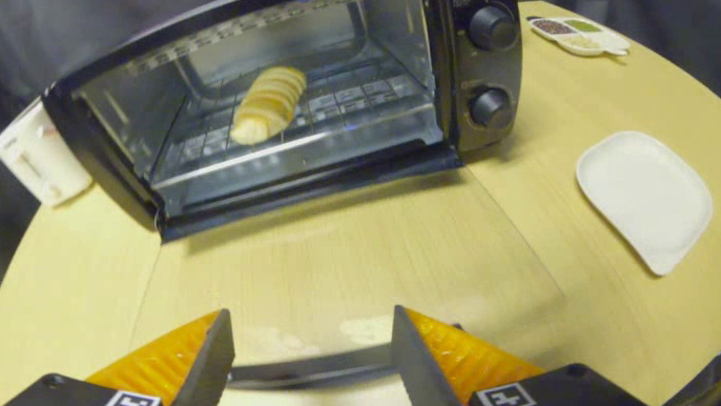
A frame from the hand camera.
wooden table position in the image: x=73, y=298
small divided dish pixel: x=579, y=34
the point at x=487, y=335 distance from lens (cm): 19.9
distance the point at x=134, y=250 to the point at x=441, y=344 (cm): 32.5
